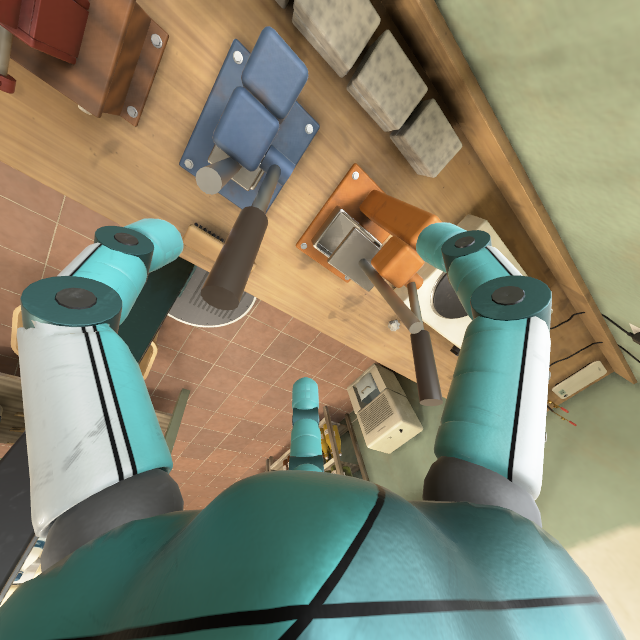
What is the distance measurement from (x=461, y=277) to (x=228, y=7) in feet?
1.83

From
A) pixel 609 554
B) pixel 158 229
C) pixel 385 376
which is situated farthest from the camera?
pixel 385 376

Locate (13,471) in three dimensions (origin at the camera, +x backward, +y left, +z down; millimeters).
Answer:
(-365, 448, 221)

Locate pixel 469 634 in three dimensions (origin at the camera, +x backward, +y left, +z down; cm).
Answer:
(-2.3, -1.4, 2.9)

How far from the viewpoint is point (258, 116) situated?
0.24 metres

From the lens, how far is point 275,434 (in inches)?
97.36

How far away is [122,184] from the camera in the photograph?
46.4cm

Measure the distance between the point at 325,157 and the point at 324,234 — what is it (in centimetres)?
14.5

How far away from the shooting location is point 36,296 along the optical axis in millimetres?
58

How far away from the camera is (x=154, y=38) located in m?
0.36

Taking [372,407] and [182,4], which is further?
[372,407]

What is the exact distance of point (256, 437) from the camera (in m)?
2.44

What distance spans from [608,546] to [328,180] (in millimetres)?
1776

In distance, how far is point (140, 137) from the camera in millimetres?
431

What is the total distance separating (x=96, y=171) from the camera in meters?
0.45

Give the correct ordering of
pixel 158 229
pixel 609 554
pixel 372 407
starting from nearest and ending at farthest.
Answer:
pixel 158 229 → pixel 609 554 → pixel 372 407

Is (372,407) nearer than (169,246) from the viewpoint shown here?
No

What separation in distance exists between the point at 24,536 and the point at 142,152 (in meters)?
0.60

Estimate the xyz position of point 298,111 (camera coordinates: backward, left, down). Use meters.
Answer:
(-0.437, 0.038, -0.365)

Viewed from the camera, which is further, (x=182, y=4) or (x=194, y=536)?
(x=182, y=4)

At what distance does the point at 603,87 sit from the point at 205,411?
2455 mm

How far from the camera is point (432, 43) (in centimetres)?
38.3

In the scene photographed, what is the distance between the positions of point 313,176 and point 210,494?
3605 mm
